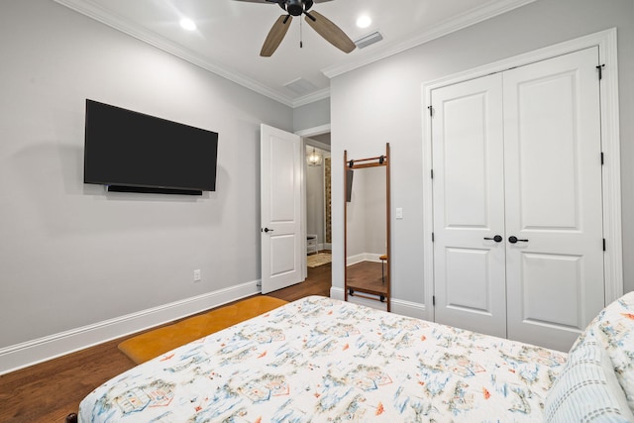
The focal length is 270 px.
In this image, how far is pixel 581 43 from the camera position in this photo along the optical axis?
2.12m

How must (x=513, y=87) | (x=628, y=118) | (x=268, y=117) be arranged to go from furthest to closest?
(x=268, y=117)
(x=513, y=87)
(x=628, y=118)

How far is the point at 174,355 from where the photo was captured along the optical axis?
1170mm

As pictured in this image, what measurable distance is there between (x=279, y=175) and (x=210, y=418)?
341 cm

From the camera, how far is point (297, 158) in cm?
432

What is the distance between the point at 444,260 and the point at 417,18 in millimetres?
2346

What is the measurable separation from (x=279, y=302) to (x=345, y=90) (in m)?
2.64

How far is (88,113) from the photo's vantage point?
7.36 feet

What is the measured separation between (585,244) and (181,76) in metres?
4.13

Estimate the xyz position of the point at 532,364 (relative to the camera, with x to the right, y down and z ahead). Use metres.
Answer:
(0.82, 0.58, 1.04)

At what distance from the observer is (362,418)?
2.64 feet

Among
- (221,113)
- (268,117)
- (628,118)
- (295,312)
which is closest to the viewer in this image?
(295,312)

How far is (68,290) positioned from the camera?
2.28 meters

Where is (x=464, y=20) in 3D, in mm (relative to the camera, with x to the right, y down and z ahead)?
(1391, -1808, 2576)

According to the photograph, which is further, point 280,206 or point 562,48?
point 280,206

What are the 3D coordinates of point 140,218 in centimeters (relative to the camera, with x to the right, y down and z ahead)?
(-177, 7, 272)

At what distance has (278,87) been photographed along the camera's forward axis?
403 cm

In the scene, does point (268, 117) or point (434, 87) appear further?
point (268, 117)

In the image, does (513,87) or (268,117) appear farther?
(268,117)

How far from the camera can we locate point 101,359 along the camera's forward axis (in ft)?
7.20

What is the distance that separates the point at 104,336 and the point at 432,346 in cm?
279

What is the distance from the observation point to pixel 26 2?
2.11 meters

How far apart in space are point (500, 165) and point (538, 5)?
135 centimetres
